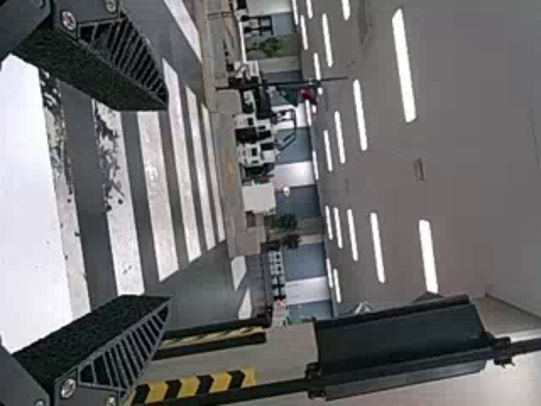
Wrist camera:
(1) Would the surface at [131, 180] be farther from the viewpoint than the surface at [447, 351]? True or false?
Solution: True.
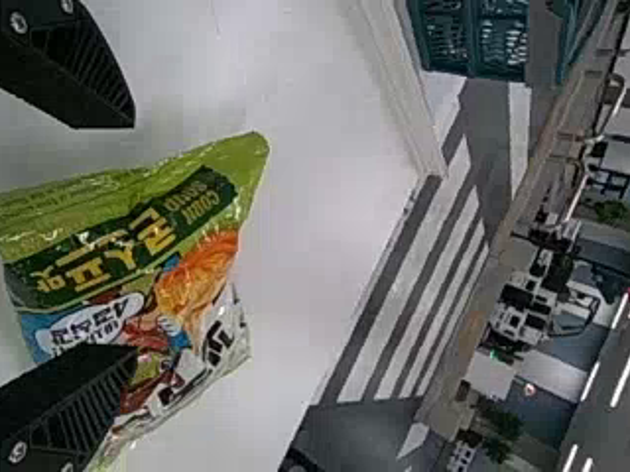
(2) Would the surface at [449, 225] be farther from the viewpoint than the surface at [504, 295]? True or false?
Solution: False.
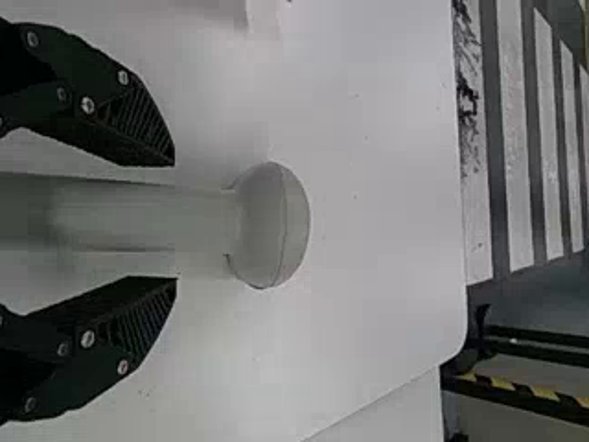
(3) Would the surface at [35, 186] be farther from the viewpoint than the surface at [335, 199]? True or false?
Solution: False.
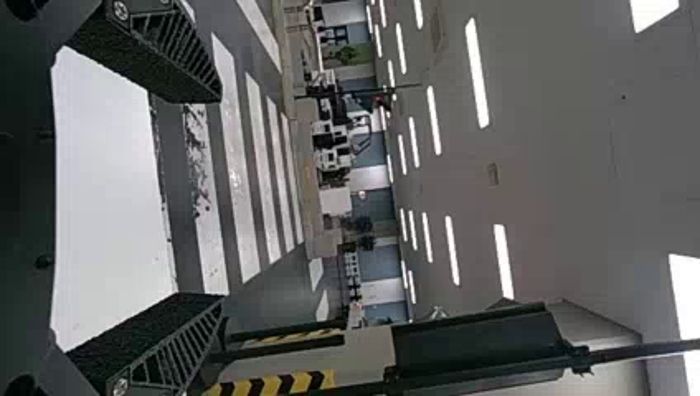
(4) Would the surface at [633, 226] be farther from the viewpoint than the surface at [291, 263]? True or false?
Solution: False.
